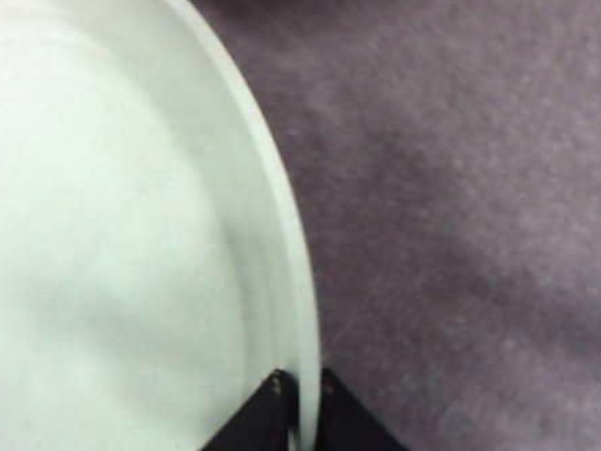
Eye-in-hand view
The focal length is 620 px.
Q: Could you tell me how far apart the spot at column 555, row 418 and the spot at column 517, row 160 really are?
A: 0.057 metres
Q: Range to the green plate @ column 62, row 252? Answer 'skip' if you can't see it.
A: 0.170 metres
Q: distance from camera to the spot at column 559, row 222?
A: 0.135 metres
